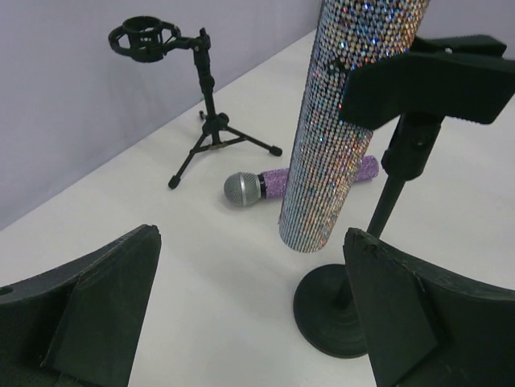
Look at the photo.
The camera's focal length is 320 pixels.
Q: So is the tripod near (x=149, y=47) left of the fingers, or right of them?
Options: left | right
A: left
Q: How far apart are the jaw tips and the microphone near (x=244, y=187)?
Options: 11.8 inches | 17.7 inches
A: 11.8 inches
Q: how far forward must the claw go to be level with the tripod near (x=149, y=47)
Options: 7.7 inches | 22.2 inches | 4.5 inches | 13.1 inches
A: 13.1 inches
